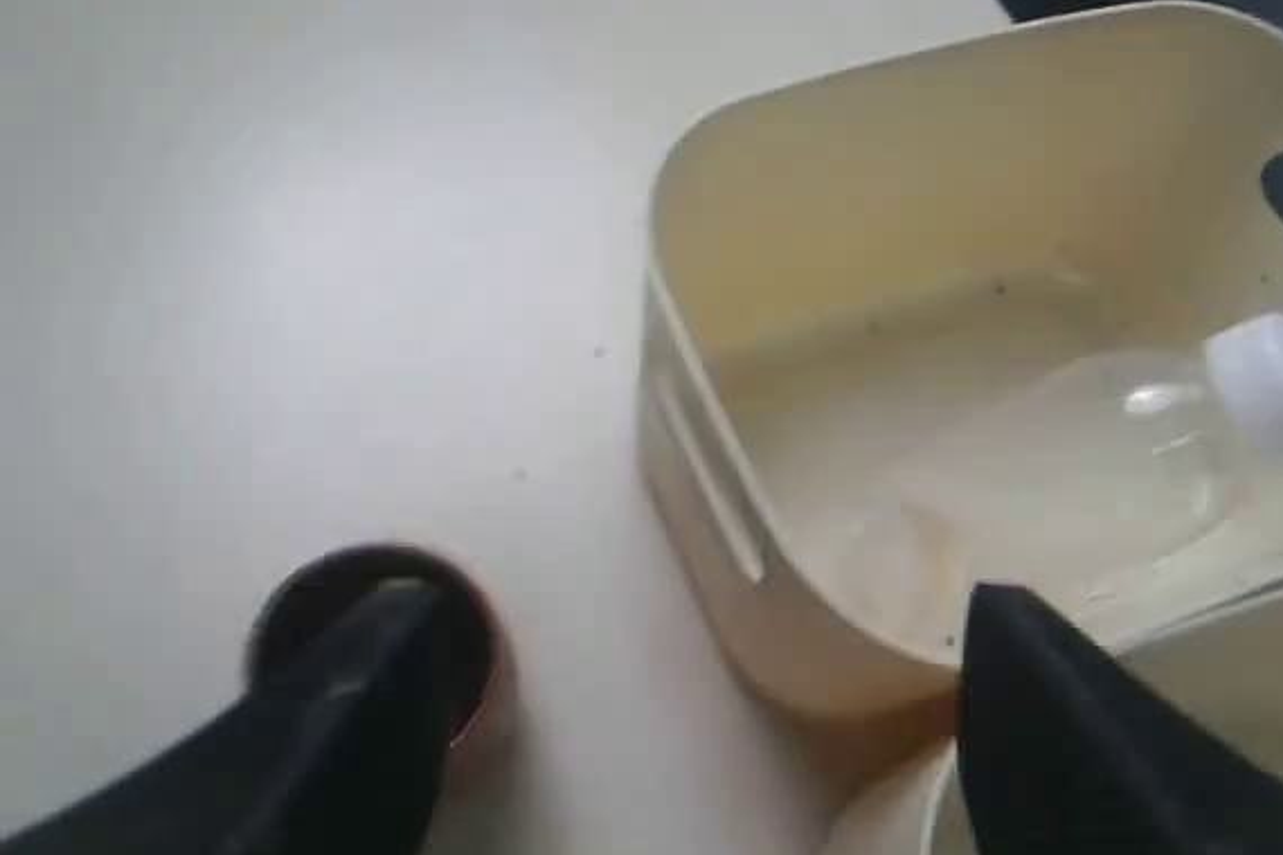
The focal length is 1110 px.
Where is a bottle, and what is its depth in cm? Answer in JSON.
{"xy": [1113, 462], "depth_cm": 44.1}
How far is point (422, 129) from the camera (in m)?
0.467
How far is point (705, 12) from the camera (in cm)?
52.6
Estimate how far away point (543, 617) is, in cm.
38.2
